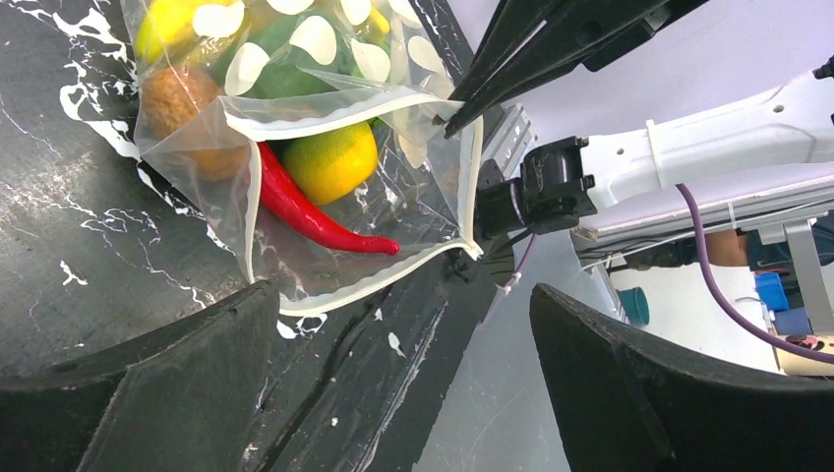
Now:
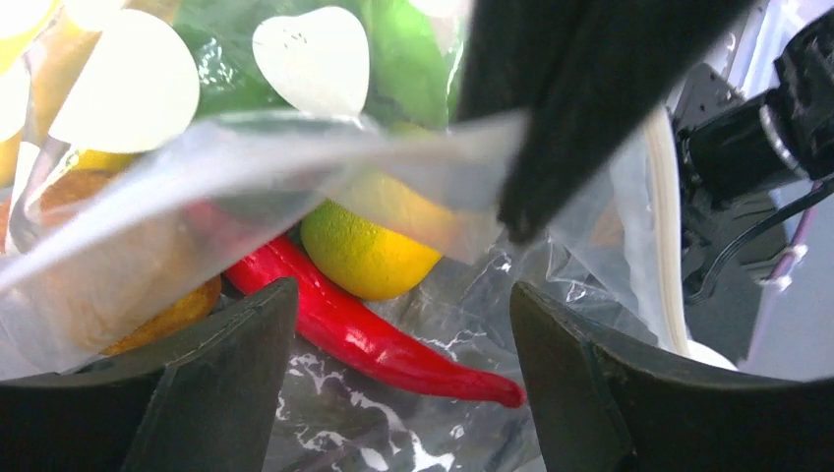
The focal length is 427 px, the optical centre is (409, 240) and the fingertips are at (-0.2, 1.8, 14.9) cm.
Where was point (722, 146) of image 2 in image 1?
[491, 201]
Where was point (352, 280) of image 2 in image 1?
[313, 184]
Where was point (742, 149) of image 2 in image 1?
[499, 204]
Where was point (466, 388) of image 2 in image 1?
[369, 245]
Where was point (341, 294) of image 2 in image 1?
[302, 192]
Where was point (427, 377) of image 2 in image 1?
[346, 240]
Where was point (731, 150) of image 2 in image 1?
[495, 204]
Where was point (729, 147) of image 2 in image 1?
[494, 202]
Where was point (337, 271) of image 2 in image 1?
[306, 177]
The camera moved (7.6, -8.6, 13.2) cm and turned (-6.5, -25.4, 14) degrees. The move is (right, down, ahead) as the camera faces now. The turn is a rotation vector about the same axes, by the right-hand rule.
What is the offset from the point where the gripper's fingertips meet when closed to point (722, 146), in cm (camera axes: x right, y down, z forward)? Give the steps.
In image 1: (491, 201)
Lens distortion: small
Without the rotation = (491, 201) rotated by (6.5, 25.4, -14) degrees = (702, 87)
Parallax in y = 87 − 146 = -59 px
Pixels from centre = 87 − 240 = -153 px
Depth = (focal length × move down − pixels from centre × move ahead) / parallax = (427 × (-8.6) − (-153) × 13.2) / (-59) = (-3672.2 − (-2019.6)) / (-59) = -1652.6 / (-59) = 28.0 cm
Right of the camera ≈ 20.9 cm
Down from the camera ≈ -6.3 cm
Offset = (right, down, depth) − fingertips = (20.9, -6.3, 28.0) − (-0.2, 1.8, 14.9) = (21.1, -8.1, 13.1) cm
Would closing now pinch that exact spot? no
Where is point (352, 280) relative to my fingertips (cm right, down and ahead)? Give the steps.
In image 1: (313, 184)
Lens distortion: small
Without the rotation = (313, 184) rotated by (6.5, 25.4, -14) degrees = (487, 136)
Parallax in y = 136 − 280 = -144 px
Pixels from centre = 136 − 240 = -104 px
Depth = (focal length × move down − pixels from centre × move ahead) / parallax = (427 × (-8.6) − (-104) × 13.2) / (-144) = (-3672.2 − (-1372.8)) / (-144) = -2299.4 / (-144) = 16.0 cm
Right of the camera = (x − centre x) × depth / focal length = (352 − 409) × 16.0 / 427 = -2.1 cm
Down from the camera = (y − centre y) × depth / focal length = (280 − 240) × 16.0 / 427 = 1.5 cm
Offset = (right, down, depth) − fingertips = (-2.1, 1.5, 16.0) − (-0.2, 1.8, 14.9) = (-1.9, -0.3, 1.1) cm
Would closing now pinch that exact spot? maybe
